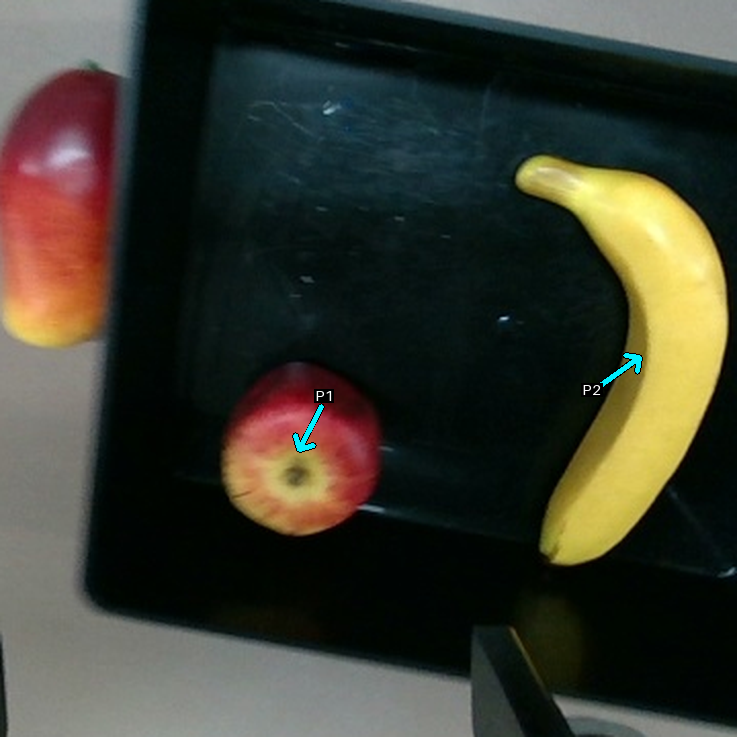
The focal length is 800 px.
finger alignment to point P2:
160 millimeters to the right; 42 millimeters up
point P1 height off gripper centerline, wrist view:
5 millimeters up
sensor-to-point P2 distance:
342 millimeters
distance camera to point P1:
328 millimeters
